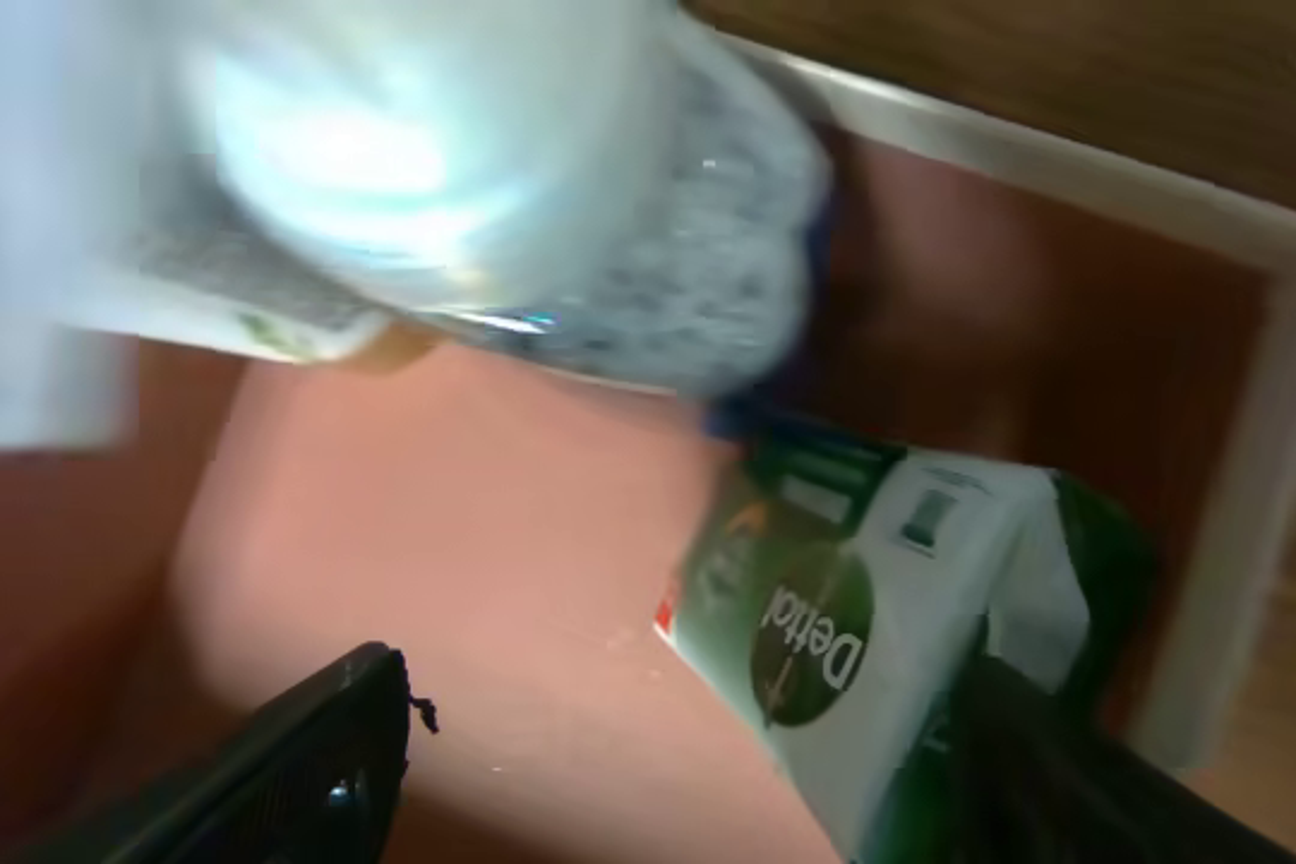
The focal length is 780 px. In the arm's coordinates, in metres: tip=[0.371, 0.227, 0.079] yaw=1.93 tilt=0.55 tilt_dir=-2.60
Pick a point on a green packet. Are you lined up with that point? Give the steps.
Green packet: pixel (872, 637)
Going straight down, the gripper lands at: (712, 618)
Offset right in the picture ~ 0.026 m
Offset up in the picture ~ 0.009 m, ignoring height (the point only appears below the landing spot because of the viewpoint)
Picture right, in the arm's axes = (cos(yaw), sin(yaw)) = (cos(1.93), sin(1.93)) = (-0.352, 0.936)
Picture up, in the arm's axes = (-sin(yaw), cos(yaw)) = (-0.936, -0.352)
Move = offset right * picture right + offset up * picture up = 0.026 * (-0.352, 0.936) + 0.009 * (-0.936, -0.352) = (-0.018, 0.021) m
New position = tip + move = (0.371, 0.227) + (-0.018, 0.021) = (0.353, 0.248) m
Distance to move = sqrt((-0.018)**2 + 0.021**2) = 0.028 m
Lined up (within 0.02 m)? 0.028 >= 0.02, so no
